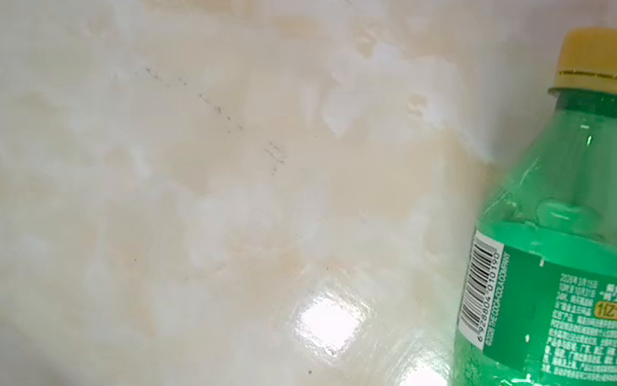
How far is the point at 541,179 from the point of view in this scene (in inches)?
5.72

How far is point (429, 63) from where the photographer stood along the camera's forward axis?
7.79 inches

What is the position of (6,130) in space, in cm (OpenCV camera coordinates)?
(-12.1, -2.3, 26.5)

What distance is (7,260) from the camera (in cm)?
27.2

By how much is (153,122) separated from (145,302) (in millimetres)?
72

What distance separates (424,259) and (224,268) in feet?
0.279

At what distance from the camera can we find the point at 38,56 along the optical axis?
25.6 cm

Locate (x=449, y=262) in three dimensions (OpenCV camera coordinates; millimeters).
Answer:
(57, 26, 201)

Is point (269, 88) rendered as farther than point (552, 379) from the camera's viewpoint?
Yes

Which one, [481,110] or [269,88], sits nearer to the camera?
[481,110]

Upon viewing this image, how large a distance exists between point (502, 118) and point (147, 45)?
14.4cm

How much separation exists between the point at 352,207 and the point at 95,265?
11.8cm

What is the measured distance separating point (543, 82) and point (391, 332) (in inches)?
4.31

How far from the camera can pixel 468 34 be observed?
0.192 meters

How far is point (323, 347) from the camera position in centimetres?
22.3

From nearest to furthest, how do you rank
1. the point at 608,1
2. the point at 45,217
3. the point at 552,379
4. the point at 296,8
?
the point at 552,379 → the point at 608,1 → the point at 296,8 → the point at 45,217

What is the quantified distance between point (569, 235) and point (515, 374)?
41mm

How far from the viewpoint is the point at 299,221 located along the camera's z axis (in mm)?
222

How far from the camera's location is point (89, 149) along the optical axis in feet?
0.827

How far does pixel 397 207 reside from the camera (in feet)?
0.679

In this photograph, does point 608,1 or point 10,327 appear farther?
point 10,327

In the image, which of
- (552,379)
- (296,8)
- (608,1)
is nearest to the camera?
(552,379)

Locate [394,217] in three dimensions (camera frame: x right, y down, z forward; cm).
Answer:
(3.6, 0.9, 20.8)
